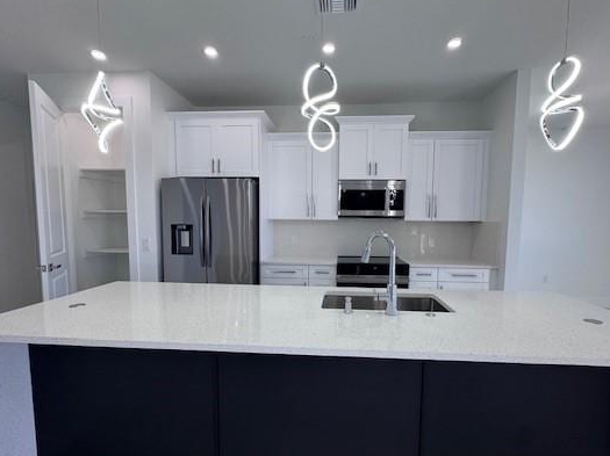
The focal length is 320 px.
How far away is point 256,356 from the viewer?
59.3 inches

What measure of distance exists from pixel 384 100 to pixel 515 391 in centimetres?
343

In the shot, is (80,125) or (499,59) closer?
(499,59)

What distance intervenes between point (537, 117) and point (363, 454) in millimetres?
4844

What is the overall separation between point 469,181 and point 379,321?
2747 millimetres

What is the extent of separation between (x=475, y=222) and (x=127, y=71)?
13.3 feet

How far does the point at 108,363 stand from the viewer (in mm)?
1606

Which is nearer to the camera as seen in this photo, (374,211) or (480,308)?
(480,308)

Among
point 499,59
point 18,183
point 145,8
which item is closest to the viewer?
point 145,8

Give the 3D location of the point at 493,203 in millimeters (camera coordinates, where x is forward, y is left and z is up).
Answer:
(3348, -2006, 253)

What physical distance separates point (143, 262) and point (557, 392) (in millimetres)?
3491

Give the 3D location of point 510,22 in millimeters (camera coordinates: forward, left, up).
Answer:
(2302, -1466, 1453)

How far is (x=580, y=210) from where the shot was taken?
4.69 metres

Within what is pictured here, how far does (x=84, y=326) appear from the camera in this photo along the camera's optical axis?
1.39 meters

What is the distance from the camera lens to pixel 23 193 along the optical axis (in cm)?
431

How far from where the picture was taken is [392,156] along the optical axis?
11.8ft

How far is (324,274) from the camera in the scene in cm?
352

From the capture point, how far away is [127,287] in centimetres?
221

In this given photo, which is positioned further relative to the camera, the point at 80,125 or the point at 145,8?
the point at 80,125

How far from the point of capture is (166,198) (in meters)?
3.37

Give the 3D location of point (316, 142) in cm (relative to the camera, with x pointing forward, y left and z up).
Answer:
(390, -15, 101)

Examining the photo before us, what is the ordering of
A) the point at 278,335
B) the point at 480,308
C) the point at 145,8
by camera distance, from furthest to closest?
the point at 145,8 → the point at 480,308 → the point at 278,335

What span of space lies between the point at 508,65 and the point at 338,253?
8.48 ft
